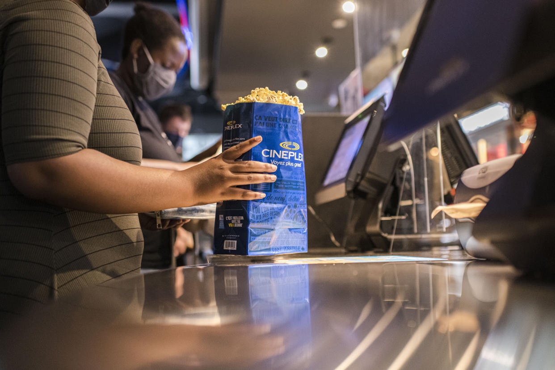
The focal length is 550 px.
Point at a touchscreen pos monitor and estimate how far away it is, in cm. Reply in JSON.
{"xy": [353, 152], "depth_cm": 126.2}
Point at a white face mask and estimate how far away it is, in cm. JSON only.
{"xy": [153, 78], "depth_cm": 162.1}
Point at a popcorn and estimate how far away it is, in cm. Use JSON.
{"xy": [269, 98], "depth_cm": 83.3}
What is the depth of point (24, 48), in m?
0.666
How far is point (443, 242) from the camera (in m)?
1.008
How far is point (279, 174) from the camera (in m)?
0.796
